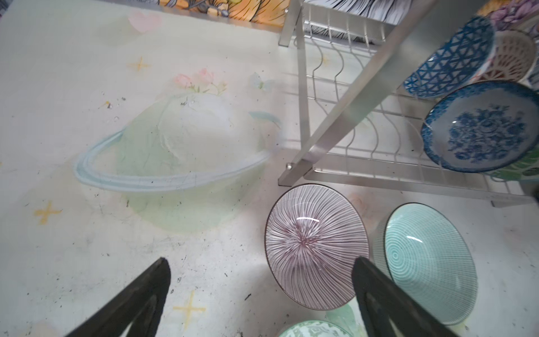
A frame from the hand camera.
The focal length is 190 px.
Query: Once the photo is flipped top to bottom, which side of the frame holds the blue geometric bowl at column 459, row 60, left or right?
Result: Right
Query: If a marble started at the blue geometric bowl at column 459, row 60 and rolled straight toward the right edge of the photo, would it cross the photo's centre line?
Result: No
